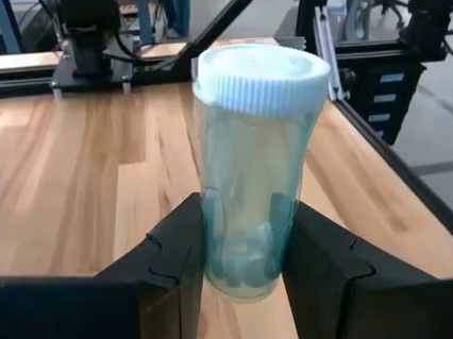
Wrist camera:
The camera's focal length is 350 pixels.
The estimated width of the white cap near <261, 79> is 2.7cm.
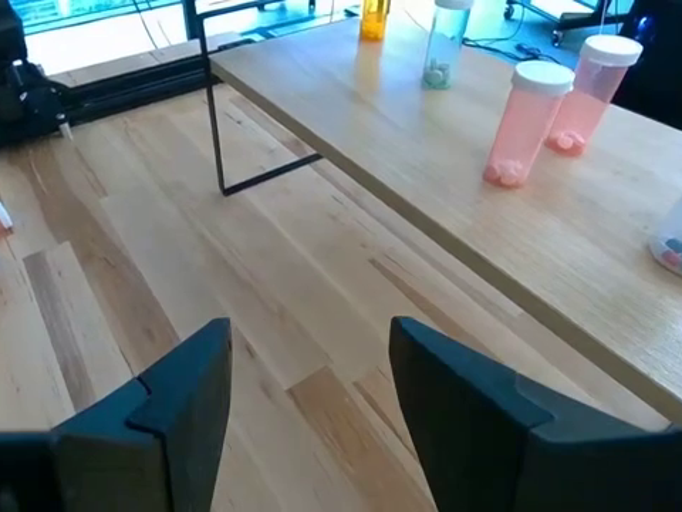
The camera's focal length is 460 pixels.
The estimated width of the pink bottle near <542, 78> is 2.4cm.
